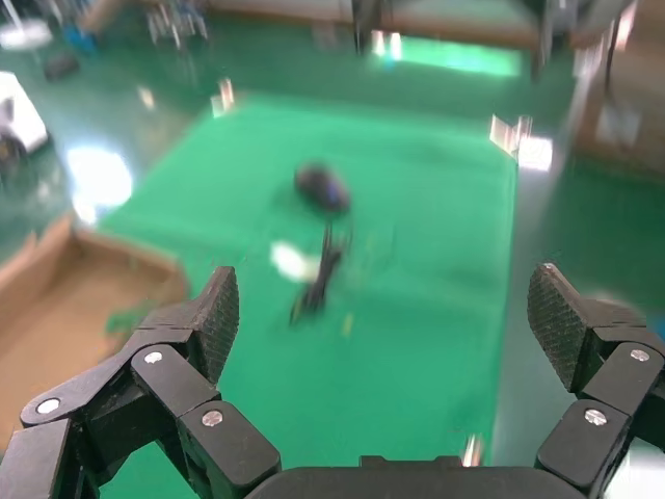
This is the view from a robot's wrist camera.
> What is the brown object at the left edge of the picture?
An open cardboard box
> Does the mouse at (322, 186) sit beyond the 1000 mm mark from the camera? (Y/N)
N.
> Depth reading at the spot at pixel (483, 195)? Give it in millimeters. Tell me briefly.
Relative to the camera, the spot at pixel (483, 195) sits at a depth of 616 mm.
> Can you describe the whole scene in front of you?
Your open black gripper is above a green mat on a shiny green floor, and the view is blurry. A dark computer mouse with a bundled black cable lies on the mat, next to a small whitish patch. An open cardboard box is on the left.
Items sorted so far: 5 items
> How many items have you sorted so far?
I have sorted 5 items so far.
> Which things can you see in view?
Mouse, black cable, cardboard box, green mat, gripper fingers
